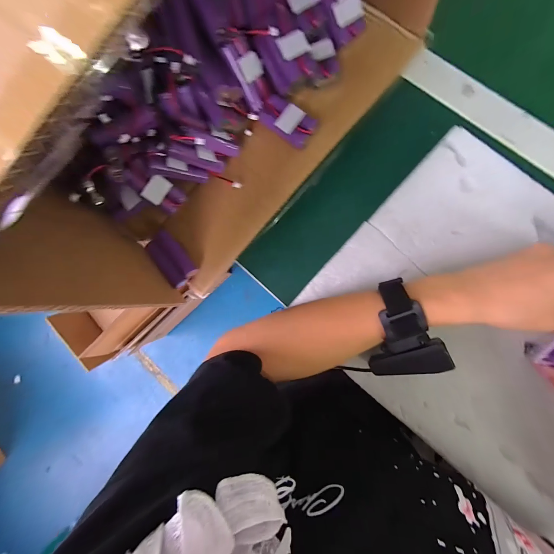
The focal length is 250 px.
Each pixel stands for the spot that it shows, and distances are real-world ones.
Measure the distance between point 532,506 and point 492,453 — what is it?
5.4 cm

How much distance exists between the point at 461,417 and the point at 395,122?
33.6cm

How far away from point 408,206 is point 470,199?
0.204ft

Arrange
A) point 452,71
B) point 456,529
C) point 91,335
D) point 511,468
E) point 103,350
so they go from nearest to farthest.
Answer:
point 456,529 → point 511,468 → point 452,71 → point 103,350 → point 91,335

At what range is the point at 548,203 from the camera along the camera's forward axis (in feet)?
0.847

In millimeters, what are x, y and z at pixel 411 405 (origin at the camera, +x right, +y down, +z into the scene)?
(143, 137, 267)

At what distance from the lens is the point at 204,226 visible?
0.314 meters

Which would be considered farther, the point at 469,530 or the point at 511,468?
the point at 511,468

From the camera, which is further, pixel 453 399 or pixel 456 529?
pixel 453 399

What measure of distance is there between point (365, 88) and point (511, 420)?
397 millimetres

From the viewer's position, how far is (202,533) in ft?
0.355

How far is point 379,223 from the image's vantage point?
0.283 meters

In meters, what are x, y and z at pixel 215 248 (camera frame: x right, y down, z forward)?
(-0.076, -0.035, 0.312)

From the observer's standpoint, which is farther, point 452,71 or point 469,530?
point 452,71

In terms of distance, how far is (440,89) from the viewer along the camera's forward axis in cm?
29.0

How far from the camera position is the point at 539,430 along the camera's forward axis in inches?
9.84

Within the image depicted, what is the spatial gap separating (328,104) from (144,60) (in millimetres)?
201

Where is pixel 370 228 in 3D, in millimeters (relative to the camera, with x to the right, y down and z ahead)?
(106, -55, 284)

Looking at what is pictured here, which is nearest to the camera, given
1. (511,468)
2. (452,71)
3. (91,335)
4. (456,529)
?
(456,529)

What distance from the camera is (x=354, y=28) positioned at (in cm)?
28.8

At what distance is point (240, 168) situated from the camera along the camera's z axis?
308 mm

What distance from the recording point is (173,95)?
0.273 meters

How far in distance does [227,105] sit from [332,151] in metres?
0.131
